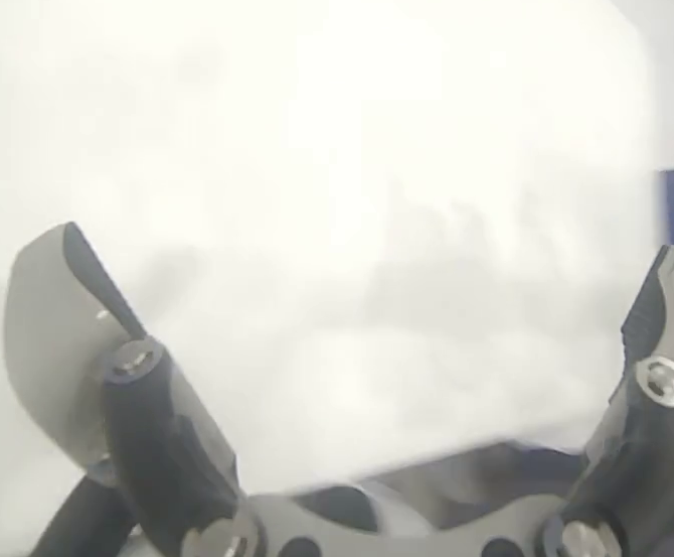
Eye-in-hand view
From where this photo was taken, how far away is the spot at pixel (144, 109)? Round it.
around 28 cm
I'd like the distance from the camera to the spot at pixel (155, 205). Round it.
around 28 cm
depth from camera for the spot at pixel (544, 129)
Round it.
around 52 cm
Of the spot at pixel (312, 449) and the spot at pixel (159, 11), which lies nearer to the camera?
the spot at pixel (159, 11)
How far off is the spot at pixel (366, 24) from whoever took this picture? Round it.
around 37 cm
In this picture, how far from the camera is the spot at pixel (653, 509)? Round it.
around 6 cm
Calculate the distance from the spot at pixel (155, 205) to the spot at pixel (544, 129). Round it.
around 43 cm
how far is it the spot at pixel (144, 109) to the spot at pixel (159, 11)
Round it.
around 6 cm
